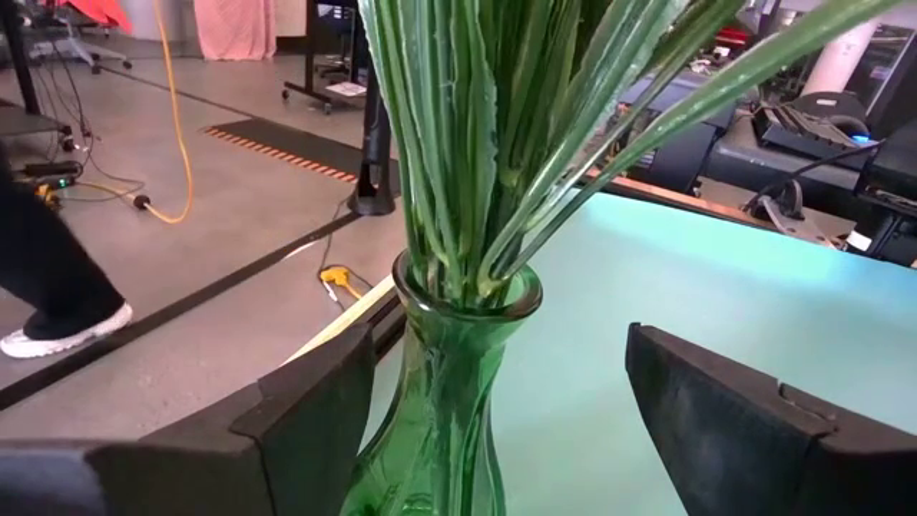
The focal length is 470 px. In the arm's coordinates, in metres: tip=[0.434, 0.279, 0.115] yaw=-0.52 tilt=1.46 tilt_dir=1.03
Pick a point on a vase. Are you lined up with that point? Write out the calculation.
Vase: pixel (427, 467)
Where the gripper would land if lowered straight down: (505, 343)
Error right in the image ≈ -0.013 m
Error up in the image ≈ 0.001 m
Image right, in the arm's axes = (cos(yaw), sin(yaw)) = (cos(-0.52), sin(-0.52)) = (0.868, -0.497)
Image up, in the arm's axes = (-sin(yaw), cos(yaw)) = (0.497, 0.868)
Move = error right × image right + error up × image up = -0.013 × (0.868, -0.497) + 0.001 × (0.497, 0.868) = (-0.011, 0.007) m
Target = tip + move = (0.434, 0.279) + (-0.011, 0.007) = (0.423, 0.286) m
Length of the move = √((-0.011)² + 0.007²) = 0.013 m
Lined up (within 0.02 m)? 0.013 < 0.02, so yes
